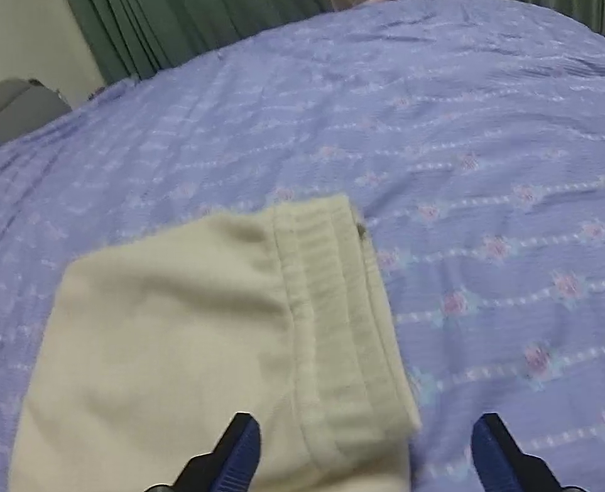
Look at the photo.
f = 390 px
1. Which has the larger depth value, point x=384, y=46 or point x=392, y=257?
point x=384, y=46
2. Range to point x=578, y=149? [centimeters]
31.8 cm
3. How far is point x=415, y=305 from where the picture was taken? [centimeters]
24.6 cm
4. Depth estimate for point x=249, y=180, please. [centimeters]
41.1 cm
